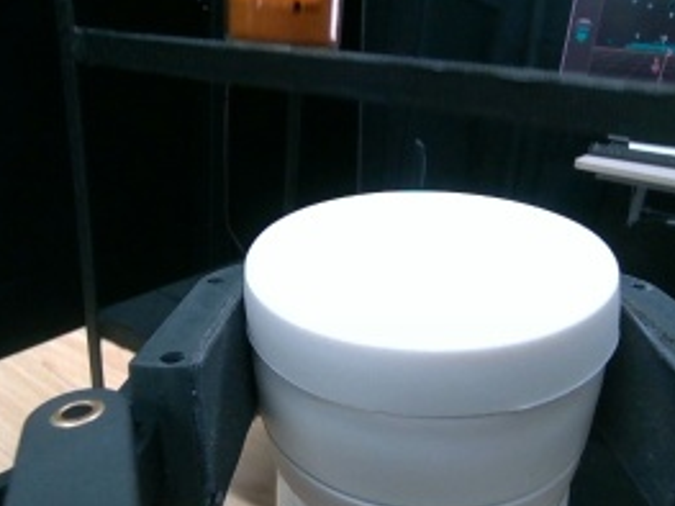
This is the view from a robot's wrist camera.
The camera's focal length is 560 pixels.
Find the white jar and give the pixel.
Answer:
x=432, y=355
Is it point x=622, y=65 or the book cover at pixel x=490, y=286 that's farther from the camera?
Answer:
not in view
